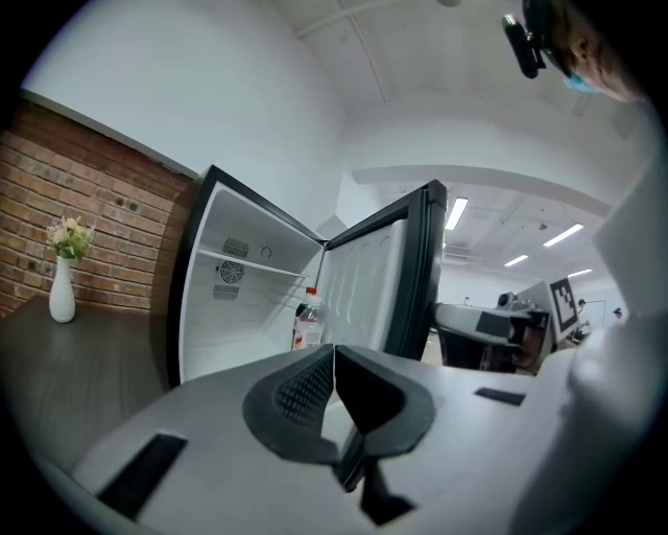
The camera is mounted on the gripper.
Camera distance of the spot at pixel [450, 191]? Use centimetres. 243.9
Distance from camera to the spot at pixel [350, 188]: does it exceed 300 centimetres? No
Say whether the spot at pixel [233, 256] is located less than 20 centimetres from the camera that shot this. No
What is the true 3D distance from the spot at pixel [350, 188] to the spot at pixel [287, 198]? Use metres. 0.643
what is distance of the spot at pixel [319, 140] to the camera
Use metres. 1.225
